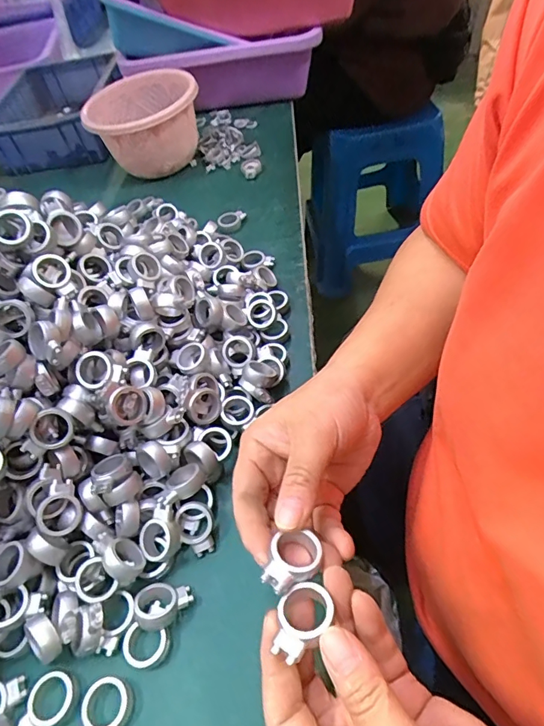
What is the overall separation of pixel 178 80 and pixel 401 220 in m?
1.095

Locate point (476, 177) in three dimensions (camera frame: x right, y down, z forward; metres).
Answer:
(0.113, -0.103, 0.249)

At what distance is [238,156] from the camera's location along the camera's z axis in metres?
0.572

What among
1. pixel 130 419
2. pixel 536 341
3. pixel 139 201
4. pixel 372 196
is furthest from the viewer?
pixel 372 196

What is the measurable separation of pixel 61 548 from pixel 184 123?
0.456m

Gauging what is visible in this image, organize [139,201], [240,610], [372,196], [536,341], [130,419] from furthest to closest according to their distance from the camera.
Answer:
1. [372,196]
2. [139,201]
3. [130,419]
4. [240,610]
5. [536,341]

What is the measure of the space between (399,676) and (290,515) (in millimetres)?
86

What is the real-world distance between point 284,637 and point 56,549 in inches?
6.29

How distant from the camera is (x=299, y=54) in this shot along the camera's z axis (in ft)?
1.880

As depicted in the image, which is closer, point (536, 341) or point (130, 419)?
point (536, 341)

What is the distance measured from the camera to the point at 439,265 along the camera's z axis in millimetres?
325

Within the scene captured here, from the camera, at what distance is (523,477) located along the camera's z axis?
0.202 metres

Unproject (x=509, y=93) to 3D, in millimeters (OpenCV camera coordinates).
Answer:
(108, -123, 206)

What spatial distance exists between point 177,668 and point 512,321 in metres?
0.261

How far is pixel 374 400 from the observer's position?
0.292m

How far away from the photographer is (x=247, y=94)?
61.4cm

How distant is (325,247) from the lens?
1124mm

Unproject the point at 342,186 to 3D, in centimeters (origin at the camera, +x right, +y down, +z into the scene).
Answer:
(16.2, -40.7, 104.2)

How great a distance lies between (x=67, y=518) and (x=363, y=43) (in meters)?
0.931

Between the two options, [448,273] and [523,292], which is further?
[448,273]

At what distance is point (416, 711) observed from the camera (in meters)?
0.200

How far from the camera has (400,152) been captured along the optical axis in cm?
104.3
